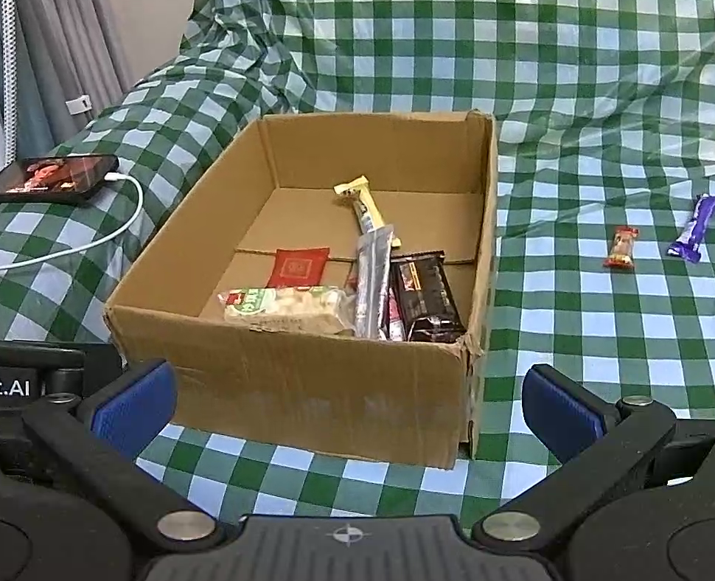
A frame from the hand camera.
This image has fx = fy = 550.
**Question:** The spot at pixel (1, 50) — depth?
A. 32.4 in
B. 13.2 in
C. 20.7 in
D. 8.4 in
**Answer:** A

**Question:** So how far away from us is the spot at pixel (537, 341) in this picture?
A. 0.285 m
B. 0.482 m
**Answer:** B

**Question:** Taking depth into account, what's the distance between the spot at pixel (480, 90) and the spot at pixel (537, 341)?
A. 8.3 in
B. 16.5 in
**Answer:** B

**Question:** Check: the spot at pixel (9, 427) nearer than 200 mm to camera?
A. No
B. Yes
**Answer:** B

